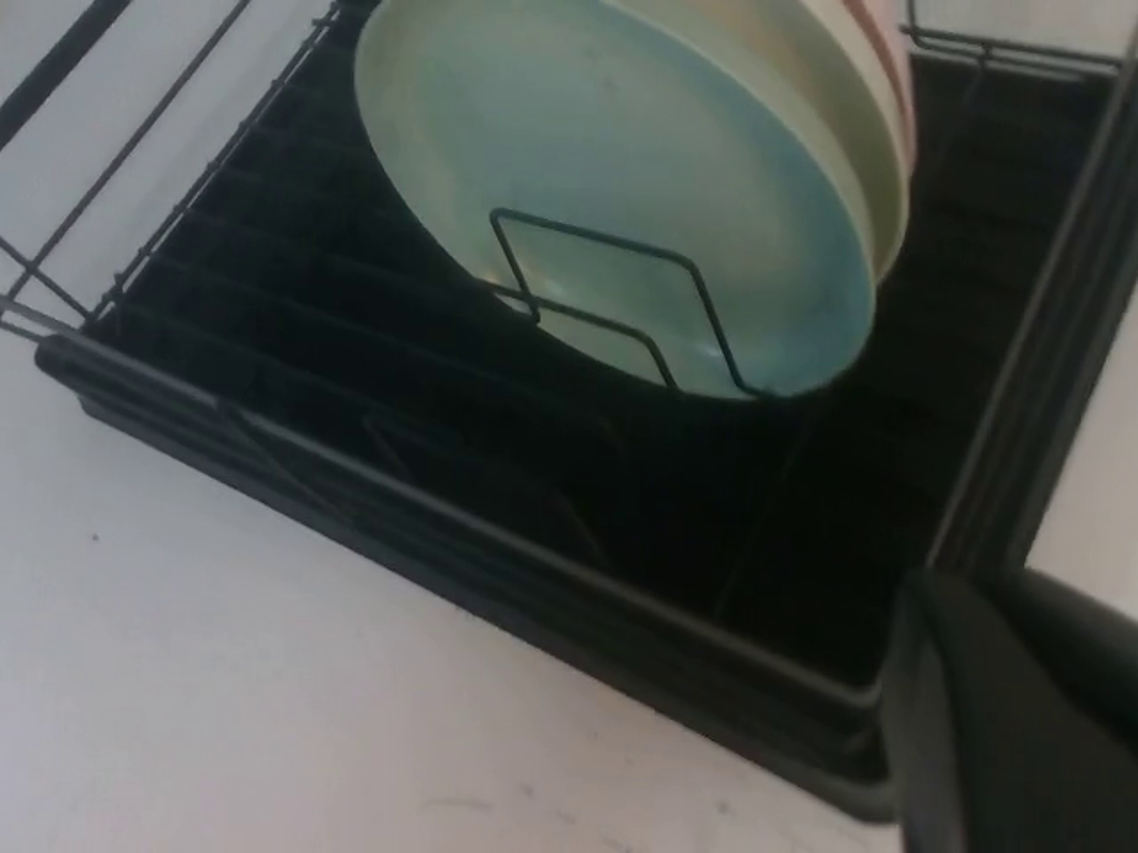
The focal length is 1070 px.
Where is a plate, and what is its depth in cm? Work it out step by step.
Position in the image: (559, 111)
Endpoints: (358, 85), (874, 289)
Apparent size = √((874 - 358)² + (289 - 85)²) = 555 px
True size ≈ 18.6 cm
Depth = focal length · true size / apparent size = 1070 · 18.6 / 555 = 35.9 cm
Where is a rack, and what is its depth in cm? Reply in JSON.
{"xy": [313, 359], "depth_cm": 48.3}
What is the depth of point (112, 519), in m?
0.505
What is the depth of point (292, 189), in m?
0.542
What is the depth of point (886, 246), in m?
0.329
